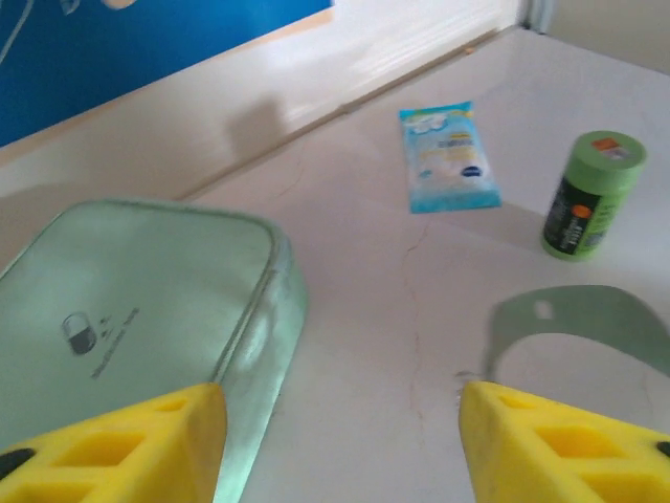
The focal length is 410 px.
**Which sideways direction should the gripper take to stay clear of the blue-and-white packet?**
Left

**Relative to the blue-and-white packet, tell me if the green cylinder is right or left in the image.**
Right

**Suppose the blue-and-white packet doesn't move. Would the green cylinder have to travel farther from the camera or closer to the camera to reach it?**
Farther

